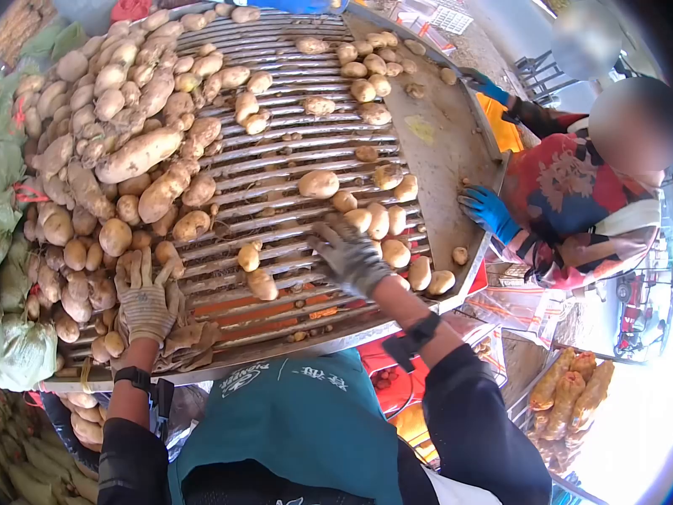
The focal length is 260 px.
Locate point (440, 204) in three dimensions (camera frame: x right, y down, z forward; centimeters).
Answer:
(26.0, -11.9, 59.8)

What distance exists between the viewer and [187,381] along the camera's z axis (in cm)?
36.1

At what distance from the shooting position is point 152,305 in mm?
339

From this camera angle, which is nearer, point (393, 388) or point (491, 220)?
point (491, 220)

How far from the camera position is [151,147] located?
1.010 feet

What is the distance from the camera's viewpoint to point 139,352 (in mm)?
293

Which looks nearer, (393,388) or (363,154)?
(363,154)

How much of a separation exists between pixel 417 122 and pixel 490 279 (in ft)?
4.380

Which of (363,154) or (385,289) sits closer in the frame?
(385,289)

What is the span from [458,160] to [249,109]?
55.6 centimetres

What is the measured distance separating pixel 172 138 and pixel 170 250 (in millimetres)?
199

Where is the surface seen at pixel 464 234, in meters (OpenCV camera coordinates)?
(0.330, -0.047, 0.604)

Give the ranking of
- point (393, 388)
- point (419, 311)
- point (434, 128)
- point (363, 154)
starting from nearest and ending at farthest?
1. point (419, 311)
2. point (363, 154)
3. point (434, 128)
4. point (393, 388)

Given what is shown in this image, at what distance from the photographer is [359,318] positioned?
510 mm

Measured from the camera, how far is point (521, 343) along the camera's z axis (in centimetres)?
146.8

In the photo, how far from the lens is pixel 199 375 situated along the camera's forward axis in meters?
0.365

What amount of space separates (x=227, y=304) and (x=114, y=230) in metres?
0.251

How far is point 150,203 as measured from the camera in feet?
1.071

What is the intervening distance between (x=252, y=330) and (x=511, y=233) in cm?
63.8

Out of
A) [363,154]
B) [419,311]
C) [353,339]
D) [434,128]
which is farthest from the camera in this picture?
[434,128]

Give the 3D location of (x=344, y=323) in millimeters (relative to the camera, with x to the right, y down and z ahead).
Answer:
(18, 141, 503)

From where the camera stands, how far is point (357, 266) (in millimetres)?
439

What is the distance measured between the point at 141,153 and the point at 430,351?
0.543m
